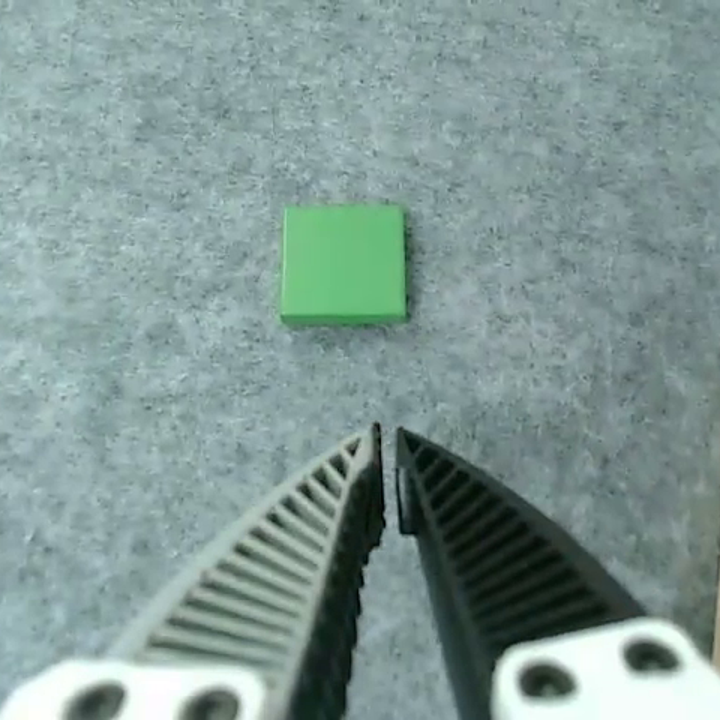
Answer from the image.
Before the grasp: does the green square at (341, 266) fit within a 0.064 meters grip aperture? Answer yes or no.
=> yes
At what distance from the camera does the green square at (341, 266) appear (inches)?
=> 7.5
